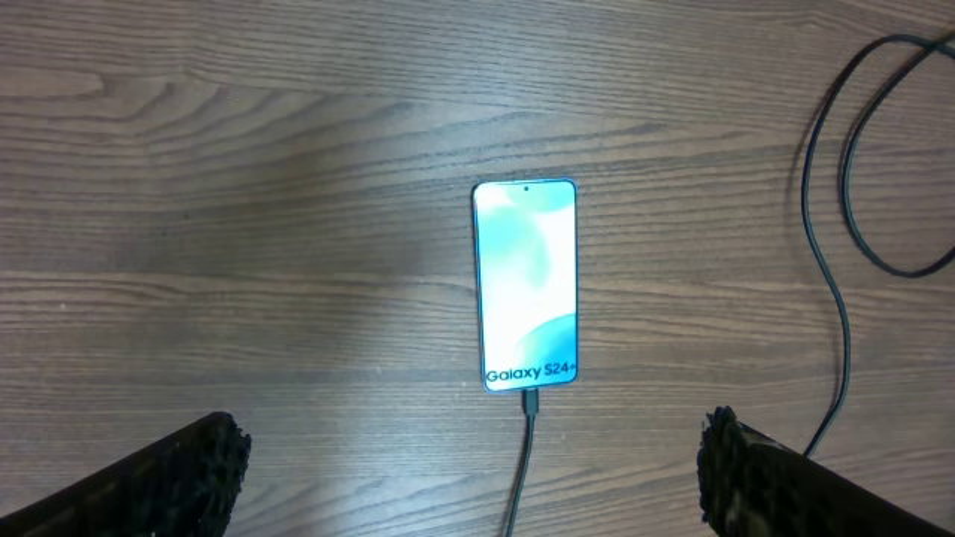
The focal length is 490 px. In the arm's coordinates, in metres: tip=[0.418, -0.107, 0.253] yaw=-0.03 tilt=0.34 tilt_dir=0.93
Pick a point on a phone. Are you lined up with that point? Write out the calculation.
Phone: pixel (528, 291)
Spot straight below the gripper: (405, 251)
Error right in the picture ≈ 0.089 m
Error up in the picture ≈ -0.029 m
Picture right, in the arm's axes = (cos(yaw), sin(yaw)) = (cos(-0.03), sin(-0.03)) = (1.000, -0.030)
Picture up, in the arm's axes = (-sin(yaw), cos(yaw)) = (0.030, 1.000)
Move = error right × picture right + error up × picture up = 0.089 × (1.000, -0.030) + (-0.029) × (0.030, 1.000) = (0.088, -0.032) m
Target = tip + move = (0.418, -0.107) + (0.088, -0.032) = (0.506, -0.139) m
Length of the move = √(0.088² + (-0.032)²) = 0.094 m
Lined up (within 0.02 m)? 0.094 ≥ 0.02, so no
